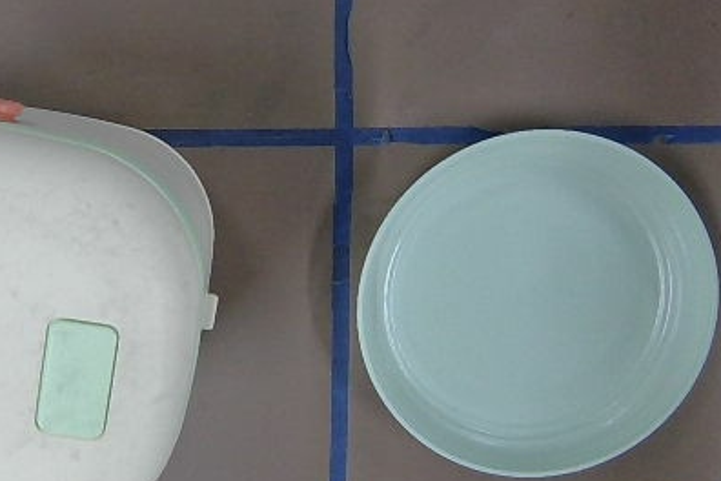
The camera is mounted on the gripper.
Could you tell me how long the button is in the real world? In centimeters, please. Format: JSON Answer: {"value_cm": 4.4}
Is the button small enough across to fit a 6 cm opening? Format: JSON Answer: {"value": true}
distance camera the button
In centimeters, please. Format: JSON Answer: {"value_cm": 30.6}
